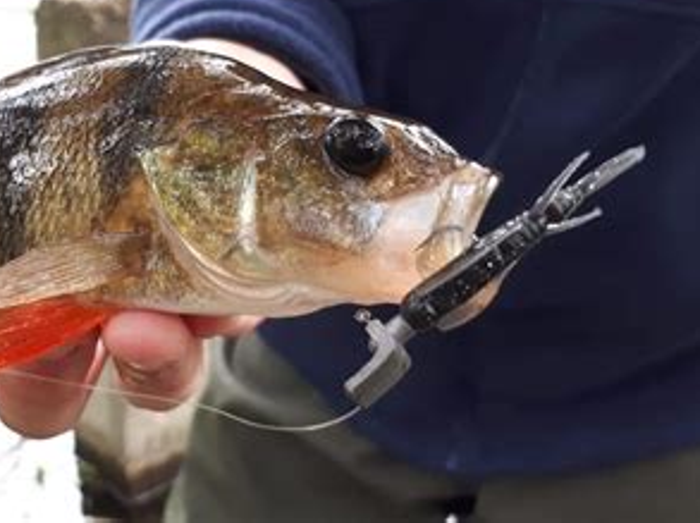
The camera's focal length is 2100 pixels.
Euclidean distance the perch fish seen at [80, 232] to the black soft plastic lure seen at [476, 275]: 10.2 cm.
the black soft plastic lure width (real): 1.1 cm.
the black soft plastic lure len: 8.4 cm.
